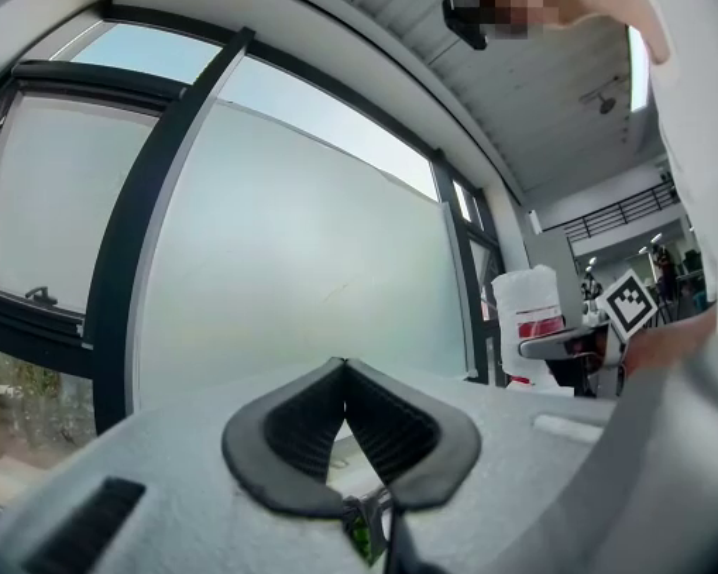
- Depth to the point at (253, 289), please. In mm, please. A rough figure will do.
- 610mm
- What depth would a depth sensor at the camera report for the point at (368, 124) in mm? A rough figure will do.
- 1226mm
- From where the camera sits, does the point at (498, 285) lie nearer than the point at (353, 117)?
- yep
